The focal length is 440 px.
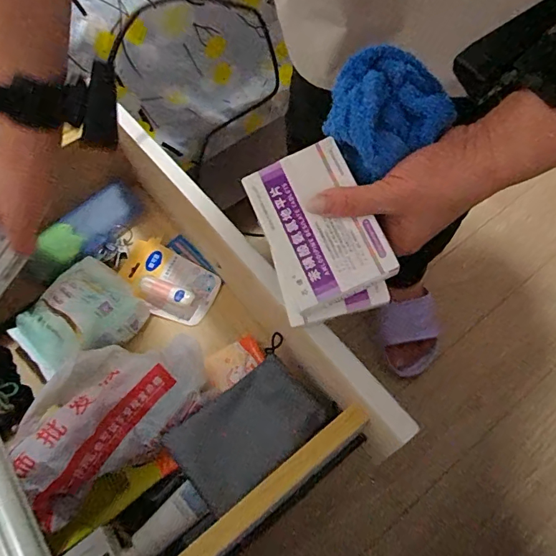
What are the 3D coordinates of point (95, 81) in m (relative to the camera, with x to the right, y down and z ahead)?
(-0.151, -0.162, 0.360)

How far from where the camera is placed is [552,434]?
0.685 m

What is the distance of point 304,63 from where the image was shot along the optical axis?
1.419 feet

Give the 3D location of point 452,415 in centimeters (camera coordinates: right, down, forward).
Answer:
(28.2, 22.2, 70.4)

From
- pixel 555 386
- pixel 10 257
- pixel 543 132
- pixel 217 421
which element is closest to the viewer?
pixel 543 132

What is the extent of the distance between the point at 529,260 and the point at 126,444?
77.7 cm

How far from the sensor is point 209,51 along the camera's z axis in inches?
22.95

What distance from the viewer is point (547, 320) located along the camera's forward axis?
762 mm

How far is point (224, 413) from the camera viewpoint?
14.73 inches

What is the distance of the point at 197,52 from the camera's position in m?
0.574

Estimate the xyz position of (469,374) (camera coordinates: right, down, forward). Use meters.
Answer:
(0.320, 0.162, 0.730)

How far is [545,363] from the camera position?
731 mm

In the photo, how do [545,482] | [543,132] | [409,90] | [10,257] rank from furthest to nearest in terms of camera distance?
[545,482] → [10,257] → [409,90] → [543,132]

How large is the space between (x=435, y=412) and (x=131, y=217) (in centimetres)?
55.3

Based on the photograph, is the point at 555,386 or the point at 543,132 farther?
the point at 555,386

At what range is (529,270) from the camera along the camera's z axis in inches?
31.95

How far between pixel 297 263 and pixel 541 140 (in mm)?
157

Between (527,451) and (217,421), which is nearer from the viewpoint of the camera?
(217,421)

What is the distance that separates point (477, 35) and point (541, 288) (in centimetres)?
55.0

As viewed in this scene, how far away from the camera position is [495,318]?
30.25 inches

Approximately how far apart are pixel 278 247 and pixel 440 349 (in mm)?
560

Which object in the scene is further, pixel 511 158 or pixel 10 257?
pixel 10 257

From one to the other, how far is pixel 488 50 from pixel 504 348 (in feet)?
1.935
